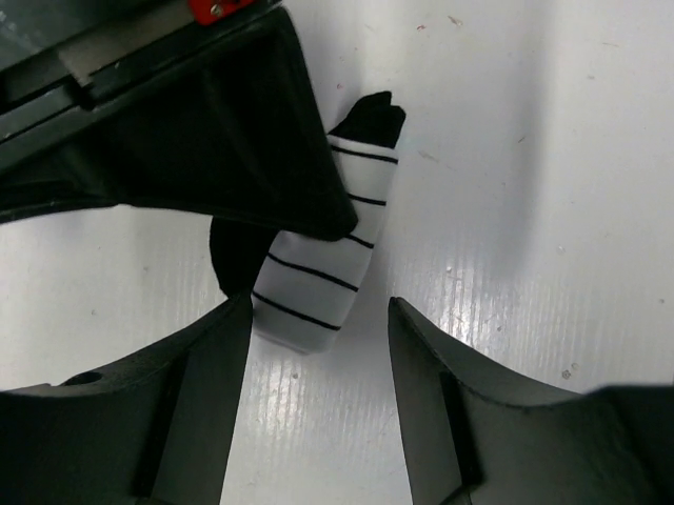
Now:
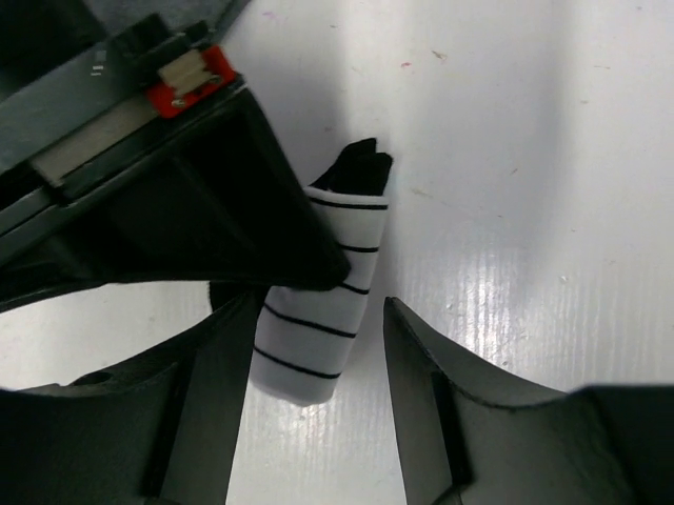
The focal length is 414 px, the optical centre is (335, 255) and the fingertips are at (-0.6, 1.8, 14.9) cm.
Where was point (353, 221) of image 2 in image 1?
[365, 171]
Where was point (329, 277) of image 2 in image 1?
[337, 227]
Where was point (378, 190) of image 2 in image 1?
[391, 143]
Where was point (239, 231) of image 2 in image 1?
[255, 166]
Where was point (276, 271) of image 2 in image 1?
[286, 215]
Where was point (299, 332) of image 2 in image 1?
[304, 280]
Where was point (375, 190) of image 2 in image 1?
[388, 142]
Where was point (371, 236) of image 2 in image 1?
[381, 188]
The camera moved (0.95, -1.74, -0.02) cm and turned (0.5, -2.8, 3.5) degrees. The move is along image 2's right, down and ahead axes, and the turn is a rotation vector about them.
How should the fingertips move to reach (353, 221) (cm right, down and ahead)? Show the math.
Match in image 1: (365, 171)
Lens distortion: small
With the camera's turn undone = (365, 171) rotated by (-0.5, 2.8, -3.5) degrees = (380, 172)
Parallax in y = 172 − 221 = -49 px
Pixels from centre = 172 − 255 = -83 px
Depth = (focal length × move down − pixels from centre × move ahead) / parallax = (414 × (-1.74) − (-83) × (-0.02)) / (-49) = (-720.36 − 1.66) / (-49) = -722.02 / (-49) = 14.7 cm
Right of the camera = (x − centre x) × depth / focal length = (353 − 335) × 14.7 / 414 = 0.6 cm
Down from the camera = (y − centre y) × depth / focal length = (221 − 255) × 14.7 / 414 = -1.2 cm
Offset = (right, down, depth) − fingertips = (0.6, -1.2, 14.7) − (-0.6, 1.8, 14.9) = (1.2, -3.0, -0.2) cm
Between the fingers? no
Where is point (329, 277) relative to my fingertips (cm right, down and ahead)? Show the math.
Match in image 1: (337, 227)
Lens distortion: small
With the camera's turn undone = (337, 227) rotated by (-0.5, 2.8, -3.5) degrees = (356, 230)
Parallax in y = 230 − 277 = -47 px
Pixels from centre = 230 − 255 = -25 px
Depth = (focal length × move down − pixels from centre × move ahead) / parallax = (414 × (-1.74) − (-25) × (-0.02)) / (-47) = (-720.36 − 0.5) / (-47) = -720.86 / (-47) = 15.3 cm
Right of the camera = (x − centre x) × depth / focal length = (329 − 335) × 15.3 / 414 = -0.2 cm
Down from the camera = (y − centre y) × depth / focal length = (277 − 255) × 15.3 / 414 = 0.8 cm
Offset = (right, down, depth) − fingertips = (-0.2, 0.8, 15.3) − (-0.6, 1.8, 14.9) = (0.4, -1.0, 0.4) cm
Between the fingers? maybe
